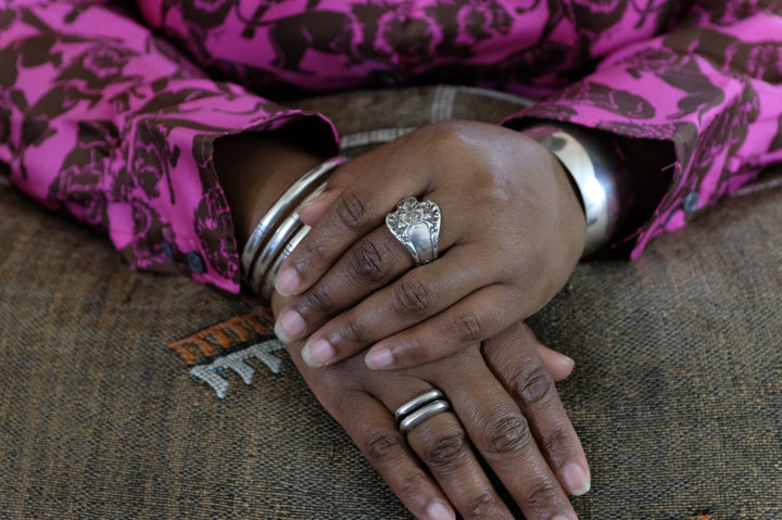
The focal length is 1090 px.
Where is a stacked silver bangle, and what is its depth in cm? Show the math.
Pixel: (281, 229)
Edge pixels: (248, 286), (338, 155)
Size in pixels = sqrt((338 - 248)**2 + (286 - 155)**2) = 159 px
Physical size ~ 7.2 cm
Distance = focal length * physical size / size in pixels = 1090 * 7.2 / 159 = 49.4 cm
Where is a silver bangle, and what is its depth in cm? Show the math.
Pixel: (589, 177)
Edge pixels: (563, 123), (615, 236)
Size in pixels = sqrt((615 - 563)**2 + (236 - 123)**2) = 124 px
Physical size ~ 5.9 cm
Distance = focal length * physical size / size in pixels = 1090 * 5.9 / 124 = 51.9 cm
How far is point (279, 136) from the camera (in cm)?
53.5
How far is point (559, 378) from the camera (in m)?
0.487
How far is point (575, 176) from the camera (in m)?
0.508
